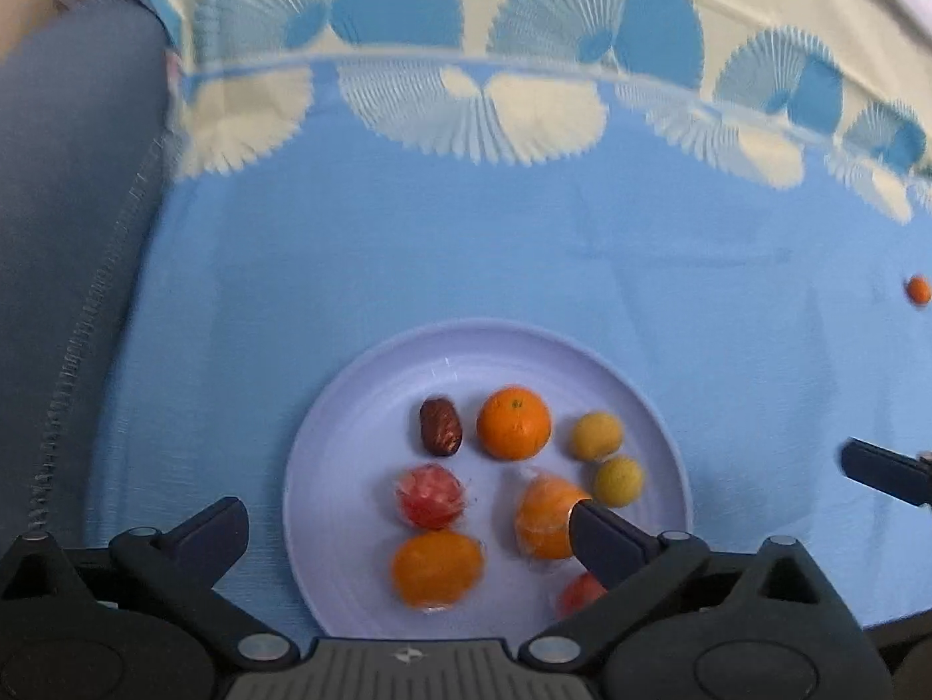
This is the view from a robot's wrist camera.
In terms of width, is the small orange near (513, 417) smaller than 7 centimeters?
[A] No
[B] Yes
[B]

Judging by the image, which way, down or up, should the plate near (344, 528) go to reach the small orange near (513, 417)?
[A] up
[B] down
[A]

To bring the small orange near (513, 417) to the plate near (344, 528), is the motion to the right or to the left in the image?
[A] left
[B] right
[A]

